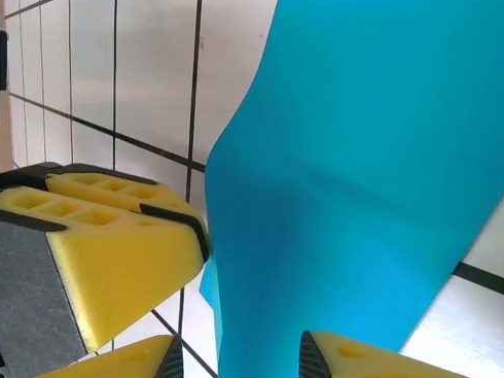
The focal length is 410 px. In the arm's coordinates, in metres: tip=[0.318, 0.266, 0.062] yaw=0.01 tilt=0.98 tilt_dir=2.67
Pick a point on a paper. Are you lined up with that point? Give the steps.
Paper: pixel (388, 159)
Where the gripper would land if lowered vertically: (375, 308)
Offset right in the picture ≈ 0.005 m
Offset up in the picture ≈ 0.045 m
Picture right, in the arm's axes = (cos(yaw), sin(yaw)) = (cos(0.01), sin(0.01)) = (1.000, 0.010)
Picture up, in the arm's axes = (-sin(yaw), cos(yaw)) = (-0.010, 1.000)
Move = offset right * picture right + offset up * picture up = 0.005 * (1.000, 0.010) + 0.045 * (-0.010, 1.000) = (0.005, 0.045) m
New position = tip + move = (0.318, 0.266) + (0.005, 0.045) = (0.323, 0.311) m
Distance to move = sqrt(0.005^2 + 0.045^2) = 0.045 m
Lined up (within 0.02 m)? 0.045 >= 0.02, so no
